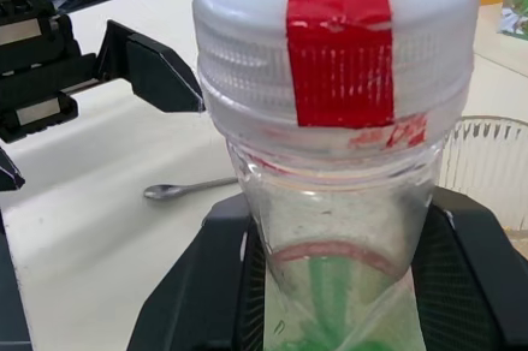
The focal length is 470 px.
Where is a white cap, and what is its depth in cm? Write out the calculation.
Position in the image: (244, 113)
Opposite edges: (199, 45), (472, 45)
Size in pixels = 472 - 199 = 273 px
Physical size ≈ 3.5 cm
Distance from the camera = focal length · physical size / size in pixels = 470 · 3.5 / 273 = 6.0 cm
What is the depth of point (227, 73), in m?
0.059
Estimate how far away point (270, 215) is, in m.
0.074
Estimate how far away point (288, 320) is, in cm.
9.3
